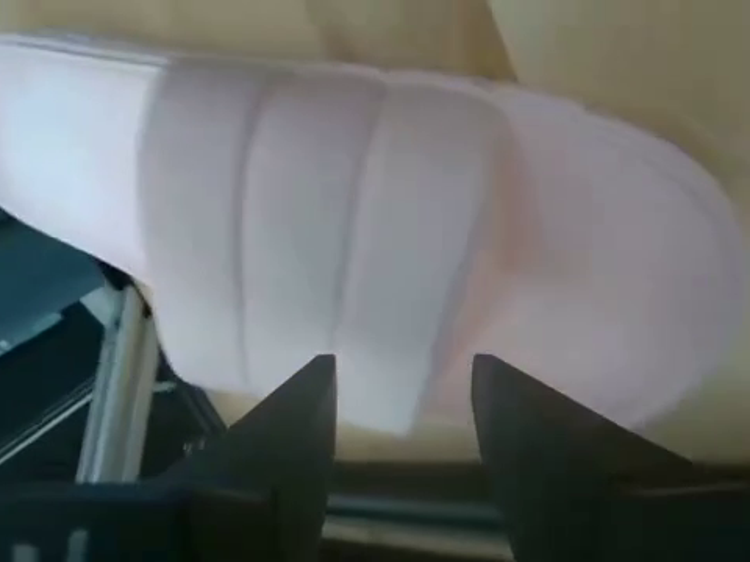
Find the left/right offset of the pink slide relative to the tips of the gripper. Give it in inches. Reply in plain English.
Laterally, the pink slide lies away from the gripper tips by 1.4 inches to the left.

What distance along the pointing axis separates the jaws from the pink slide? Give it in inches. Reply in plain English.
To be level with the pink slide, the gripper must still advance 1.3 inches.

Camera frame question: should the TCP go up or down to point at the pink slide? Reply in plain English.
In the wrist camera image, pointing straight at the pink slide requires the gripper to move up.

